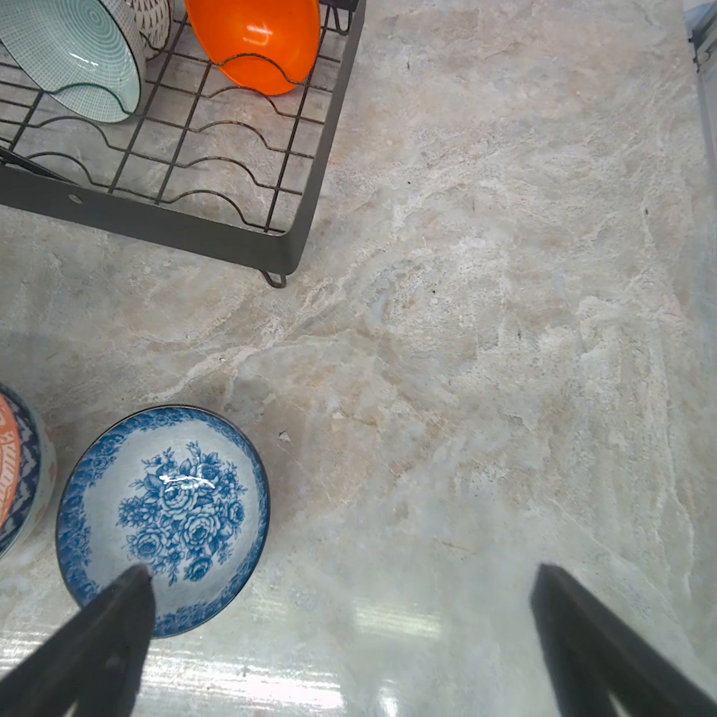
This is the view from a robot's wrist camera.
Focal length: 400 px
### Which side edge, right or left, would the rack seen at (202, 177) leave the frame through if it took the shortest horizontal path out?
left

### Is the part of the rack seen at (202, 177) lost if only the right half of the frame is kept?
yes

